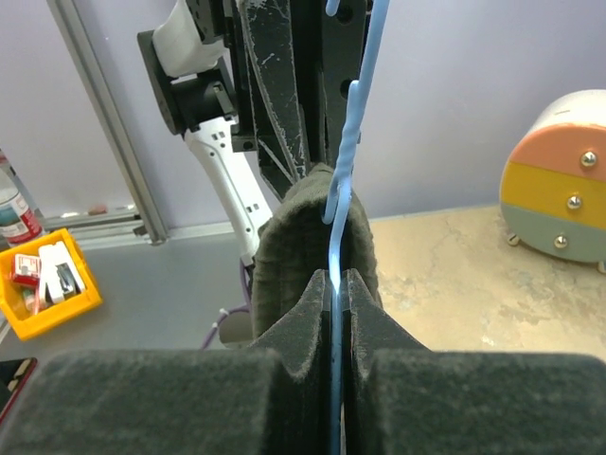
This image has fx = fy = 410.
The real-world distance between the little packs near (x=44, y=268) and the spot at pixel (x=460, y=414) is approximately eighty centimetres.
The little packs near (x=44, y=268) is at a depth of seventy-one centimetres.
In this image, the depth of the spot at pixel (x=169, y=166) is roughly eighty-one centimetres.
